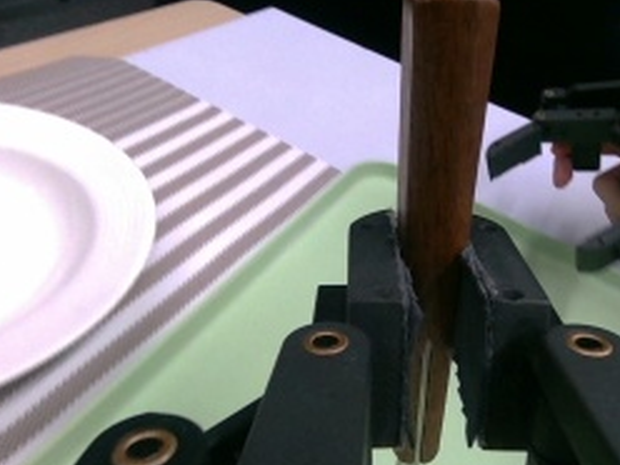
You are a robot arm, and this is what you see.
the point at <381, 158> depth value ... 0.443 m
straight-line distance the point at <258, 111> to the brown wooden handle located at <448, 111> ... 0.404 m
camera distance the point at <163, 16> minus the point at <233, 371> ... 0.351 m
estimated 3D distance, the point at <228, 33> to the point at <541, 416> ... 0.559 m
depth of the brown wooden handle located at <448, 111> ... 0.075 m
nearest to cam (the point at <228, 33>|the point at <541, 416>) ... the point at <541, 416>
